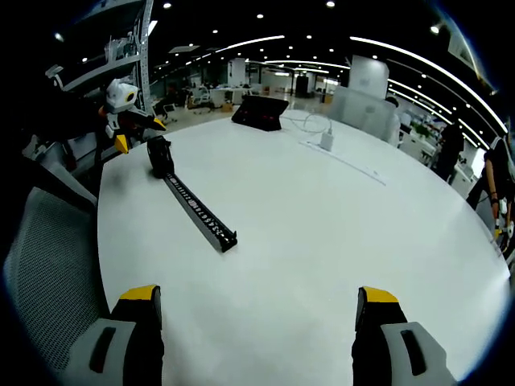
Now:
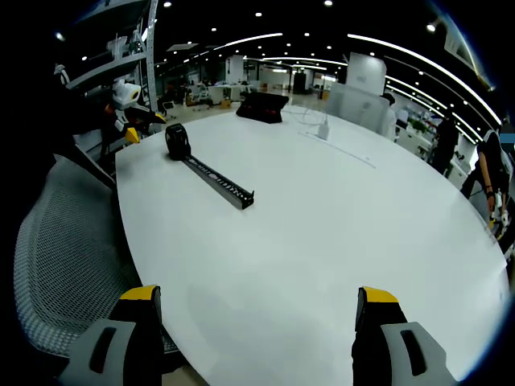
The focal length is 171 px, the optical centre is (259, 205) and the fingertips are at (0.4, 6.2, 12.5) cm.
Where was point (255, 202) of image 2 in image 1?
[239, 240]
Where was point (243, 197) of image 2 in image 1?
[224, 237]
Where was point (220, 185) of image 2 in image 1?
[199, 217]
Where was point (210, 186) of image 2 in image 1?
[189, 217]
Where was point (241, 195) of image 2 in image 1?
[221, 233]
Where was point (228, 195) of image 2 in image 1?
[207, 231]
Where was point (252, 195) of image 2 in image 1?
[234, 235]
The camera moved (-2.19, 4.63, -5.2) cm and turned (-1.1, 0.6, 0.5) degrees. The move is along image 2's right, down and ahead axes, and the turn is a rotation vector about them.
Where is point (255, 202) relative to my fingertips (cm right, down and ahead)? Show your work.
Match in image 1: (239, 240)
Lens distortion: small
With the camera's turn undone = (239, 240) rotated by (1.1, -0.6, -0.5) degrees = (238, 237)
Parallax in y = 237 - 202 = 35 px
Pixels from centre = 237 - 205 = 32 px
Depth = (focal length × move down - pixels from centre × move ahead) / parallax = (171 × 4.63 - 32 × (-5.2)) / 35 = (791.73 - (-166.4)) / 35 = 958.13 / 35 = 27.4 cm
Right of the camera = (x - centre x) × depth / focal length = (255 - 259) × 27.4 / 171 = -0.6 cm
Down from the camera = (y - centre y) × depth / focal length = (202 - 205) × 27.4 / 171 = -0.5 cm
From the fingertips = (right, down, depth) - fingertips = (-0.6, -0.5, 27.4) - (0.4, 6.2, 12.5) = (-1.0, -6.7, 14.9) cm
Would closing now pinch that exact spot? no
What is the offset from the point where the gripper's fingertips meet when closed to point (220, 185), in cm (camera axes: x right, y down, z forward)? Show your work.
Match in image 1: (199, 217)
Lens distortion: small
With the camera's turn undone = (199, 217) rotated by (1.1, -0.6, -0.5) degrees = (197, 214)
Parallax in y = 214 - 185 = 29 px
Pixels from centre = 214 - 205 = 9 px
Depth = (focal length × move down - pixels from centre × move ahead) / parallax = (171 × 4.63 - 9 × (-5.2)) / 29 = (791.73 - (-46.8)) / 29 = 838.53 / 29 = 28.9 cm
Right of the camera = (x - centre x) × depth / focal length = (220 - 259) × 28.9 / 171 = -6.6 cm
Down from the camera = (y - centre y) × depth / focal length = (185 - 205) × 28.9 / 171 = -3.4 cm
From the fingertips = (right, down, depth) - fingertips = (-6.6, -3.4, 28.9) - (0.4, 6.2, 12.5) = (-7.0, -9.6, 16.4) cm
Would closing now pinch that exact spot? no
